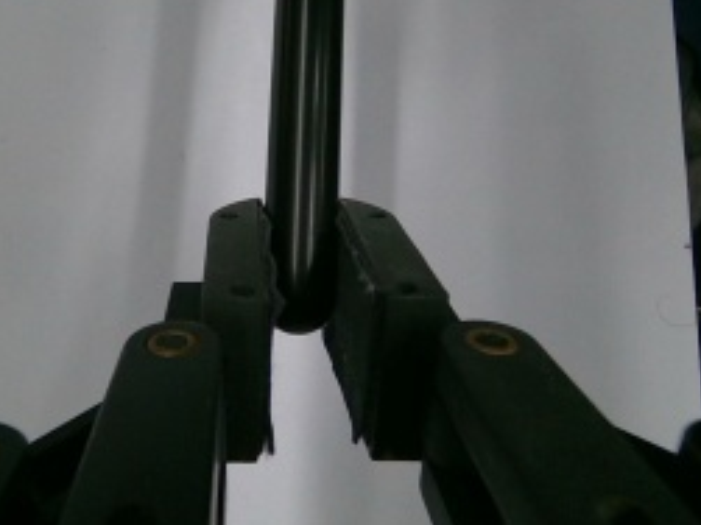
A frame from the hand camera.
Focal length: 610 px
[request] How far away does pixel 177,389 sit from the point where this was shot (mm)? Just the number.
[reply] 65
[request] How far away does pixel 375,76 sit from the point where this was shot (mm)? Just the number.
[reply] 186
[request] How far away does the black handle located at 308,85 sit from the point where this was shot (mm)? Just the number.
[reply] 103
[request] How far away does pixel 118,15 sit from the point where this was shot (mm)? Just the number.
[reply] 166
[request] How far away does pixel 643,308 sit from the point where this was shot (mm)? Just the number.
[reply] 194
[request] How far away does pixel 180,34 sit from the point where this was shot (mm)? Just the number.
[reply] 170
